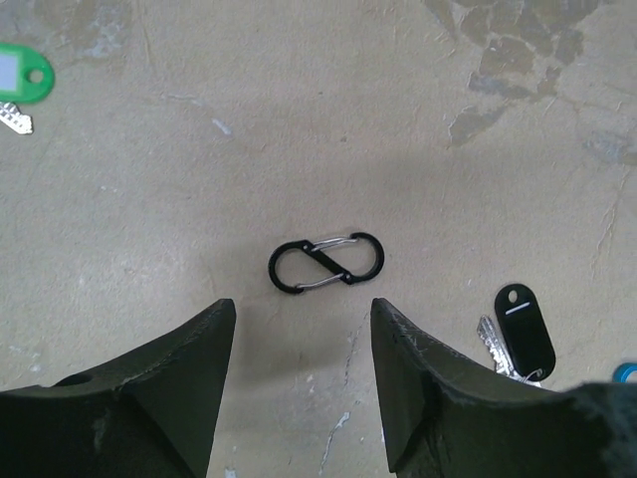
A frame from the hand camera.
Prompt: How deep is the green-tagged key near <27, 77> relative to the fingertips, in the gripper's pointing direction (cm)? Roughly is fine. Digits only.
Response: 7

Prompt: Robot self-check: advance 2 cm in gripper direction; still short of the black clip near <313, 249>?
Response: Yes.

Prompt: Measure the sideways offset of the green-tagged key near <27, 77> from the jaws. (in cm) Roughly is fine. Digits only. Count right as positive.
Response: -11

